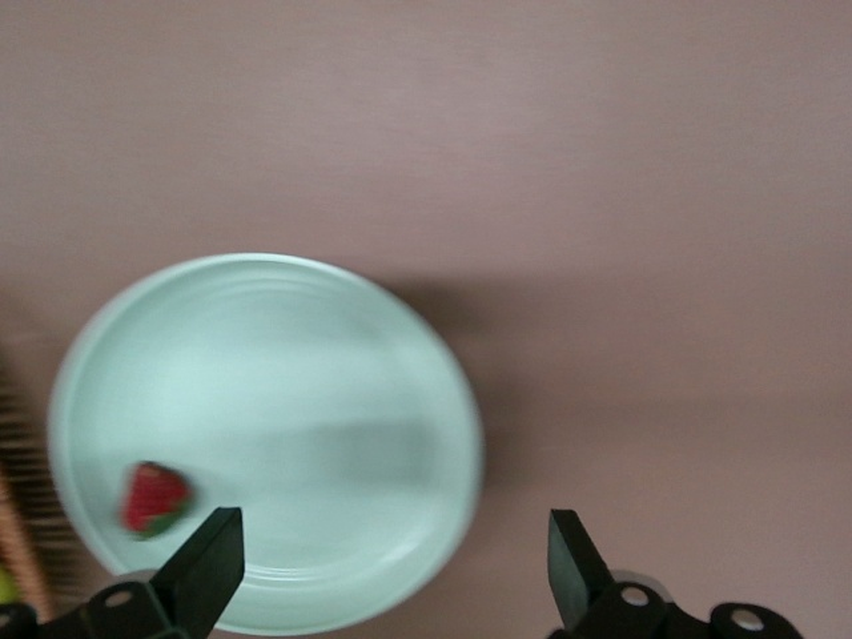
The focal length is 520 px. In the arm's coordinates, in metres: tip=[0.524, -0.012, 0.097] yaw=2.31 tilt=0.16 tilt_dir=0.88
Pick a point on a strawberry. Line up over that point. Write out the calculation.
Strawberry: at (157, 498)
Where the gripper would land: (404, 399)
Error right in the picture ≈ -0.124 m
Error up in the picture ≈ -0.043 m
Picture right, in the arm's axes = (cos(yaw), sin(yaw)) = (cos(2.31), sin(2.31)) = (-0.674, 0.739)
Picture up, in the arm's axes = (-sin(yaw), cos(yaw)) = (-0.739, -0.674)
Move = error right × picture right + error up × picture up = -0.124 × (-0.674, 0.739) + (-0.043) × (-0.739, -0.674) = (0.115, -0.063) m
New position = tip + move = (0.524, -0.012) + (0.115, -0.063) = (0.639, -0.075) m
Length of the move = √(0.115² + (-0.063)²) = 0.131 m
Already lined up (within 0.02 m)? 0.131 ≥ 0.02, so no
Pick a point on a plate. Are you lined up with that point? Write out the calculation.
Plate: at (276, 378)
Where the gripper would land: (404, 399)
Error right in the picture ≈ -0.064 m
Error up in the picture ≈ 0.013 m
Picture right, in the arm's axes = (cos(yaw), sin(yaw)) = (cos(2.31), sin(2.31)) = (-0.674, 0.739)
Picture up, in the arm's axes = (-sin(yaw), cos(yaw)) = (-0.739, -0.674)
Move = error right × picture right + error up × picture up = -0.064 × (-0.674, 0.739) + 0.013 × (-0.739, -0.674) = (0.034, -0.056) m
New position = tip + move = (0.524, -0.012) + (0.034, -0.056) = (0.558, -0.068) m
Length of the move = √(0.034² + (-0.056)²) = 0.066 m
Lined up (within 0.02 m)? 0.066 ≥ 0.02, so no
